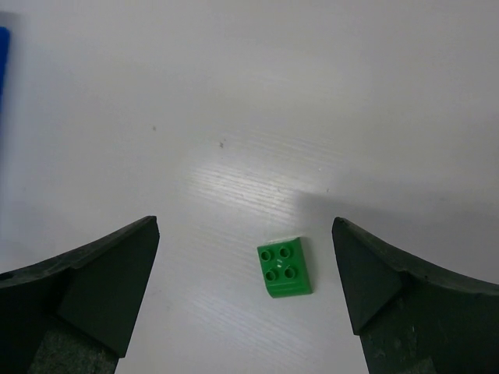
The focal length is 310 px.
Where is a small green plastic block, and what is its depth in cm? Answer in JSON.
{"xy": [283, 264], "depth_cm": 24.1}
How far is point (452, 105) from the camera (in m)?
0.213
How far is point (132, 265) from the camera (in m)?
0.119
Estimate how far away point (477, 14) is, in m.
0.209
